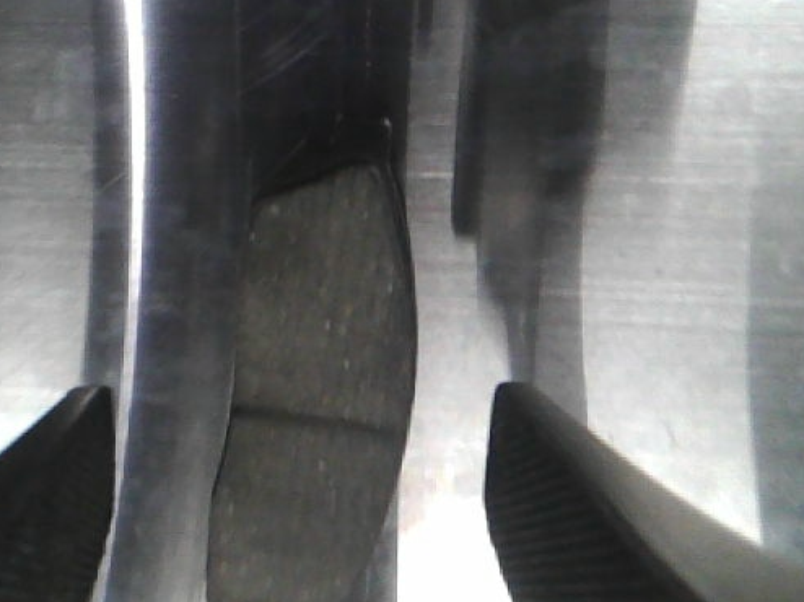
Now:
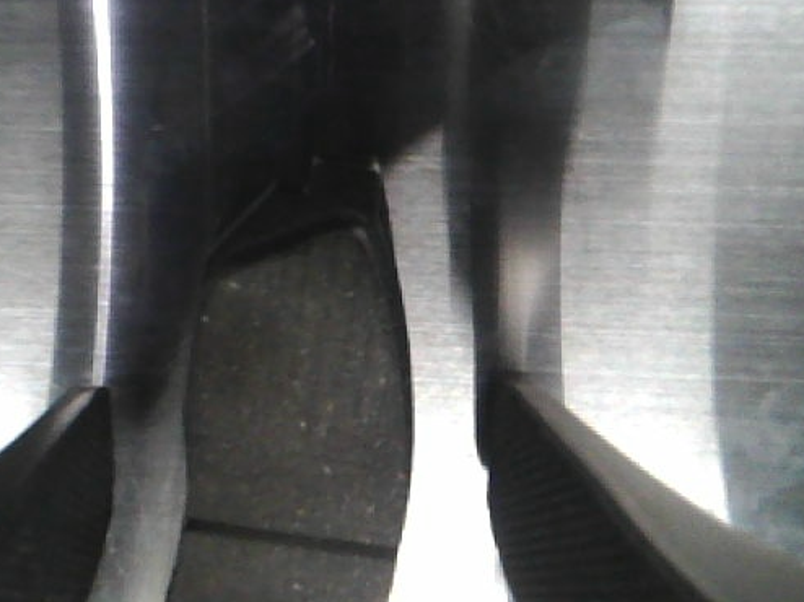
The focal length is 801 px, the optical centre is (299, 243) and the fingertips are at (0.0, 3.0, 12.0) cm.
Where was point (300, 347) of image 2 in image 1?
[325, 260]
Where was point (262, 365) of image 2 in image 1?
[296, 275]
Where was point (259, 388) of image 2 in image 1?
[293, 294]
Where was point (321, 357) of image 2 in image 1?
[342, 268]
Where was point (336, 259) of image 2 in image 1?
[354, 187]
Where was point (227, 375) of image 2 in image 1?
[268, 284]
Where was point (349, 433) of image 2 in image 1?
[364, 332]
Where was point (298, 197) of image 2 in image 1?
[325, 148]
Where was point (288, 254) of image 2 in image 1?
[317, 184]
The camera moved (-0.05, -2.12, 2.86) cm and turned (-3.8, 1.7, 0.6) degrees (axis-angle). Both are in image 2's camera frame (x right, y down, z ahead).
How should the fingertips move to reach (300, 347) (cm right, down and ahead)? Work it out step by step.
In image 1: (325, 260)
Lens distortion: small
With the camera's turn undone = (325, 260) rotated by (3.8, -1.7, -0.6) degrees = (301, 207)
Disparity in y = 207 − 347 = -140 px
Pixels from centre = 207 − 243 = -36 px
Depth = (focal length × move down − pixels from centre × move ahead) ÷ disparity = (801 × (-2.12) − (-36) × 2.86) ÷ (-140) = (-1698.12 − (-102.96)) ÷ (-140) = -1595.16 ÷ (-140) = 11.4 cm
Right of the camera = (x − centre x) × depth ÷ focal length = (300 − 299) × 11.4 ÷ 801 = 0.0 cm
Down from the camera = (y − centre y) × depth ÷ focal length = (347 − 243) × 11.4 ÷ 801 = 1.5 cm
From the fingertips = (right, down, depth) − fingertips = (0.0, 1.5, 11.4) − (0.0, 3.0, 12.0) = (0.0, -1.5, -0.6) cm
Is that point where the fingertips would close? maybe
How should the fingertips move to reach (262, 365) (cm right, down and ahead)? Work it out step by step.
In image 1: (296, 275)
Lens distortion: small
With the camera's turn undone = (296, 275) rotated by (3.8, -1.7, -0.6) degrees = (272, 222)
Disparity in y = 222 − 365 = -143 px
Pixels from centre = 222 − 243 = -21 px
Depth = (focal length × move down − pixels from centre × move ahead) ÷ disparity = (801 × (-2.12) − (-21) × 2.86) ÷ (-143) = (-1698.12 − (-60.06)) ÷ (-143) = -1638.06 ÷ (-143) = 11.5 cm
Right of the camera = (x − centre x) × depth ÷ focal length = (262 − 299) × 11.5 ÷ 801 = -0.5 cm
Down from the camera = (y − centre y) × depth ÷ focal length = (365 − 243) × 11.5 ÷ 801 = 1.8 cm
From the fingertips = (right, down, depth) − fingertips = (-0.5, 1.8, 11.5) − (0.0, 3.0, 12.0) = (-0.5, -1.2, -0.5) cm
Is that point where the fingertips would close? maybe
